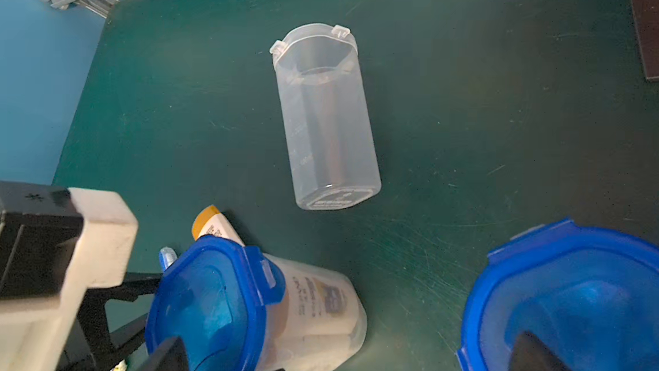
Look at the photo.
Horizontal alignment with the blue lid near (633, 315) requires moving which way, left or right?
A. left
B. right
B
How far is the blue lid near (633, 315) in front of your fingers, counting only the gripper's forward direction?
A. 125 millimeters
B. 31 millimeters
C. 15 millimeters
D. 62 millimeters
B
